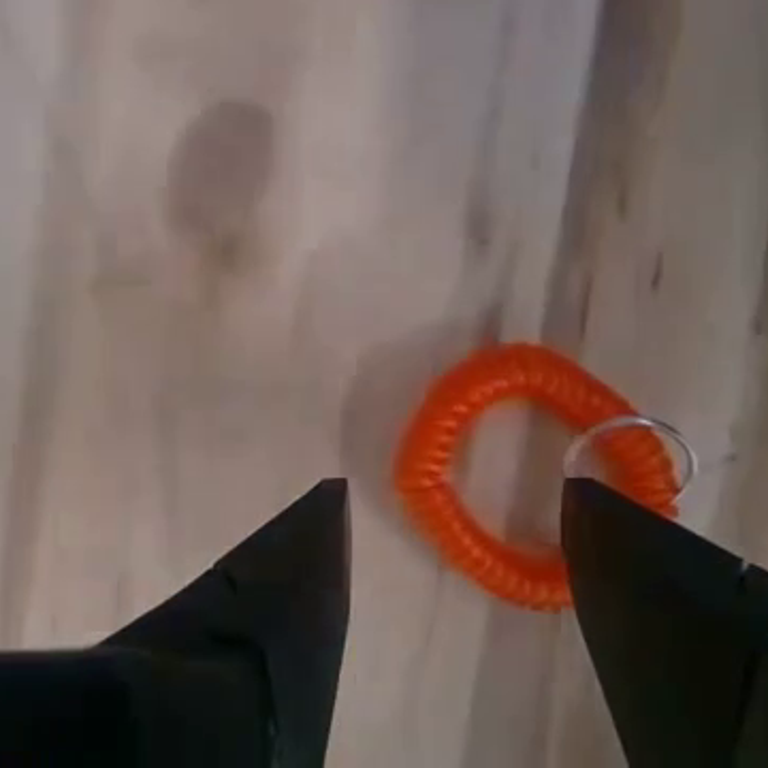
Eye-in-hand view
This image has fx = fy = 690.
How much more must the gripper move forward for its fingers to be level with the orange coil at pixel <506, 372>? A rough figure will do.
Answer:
3 cm
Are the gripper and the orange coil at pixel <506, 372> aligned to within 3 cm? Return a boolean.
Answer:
true
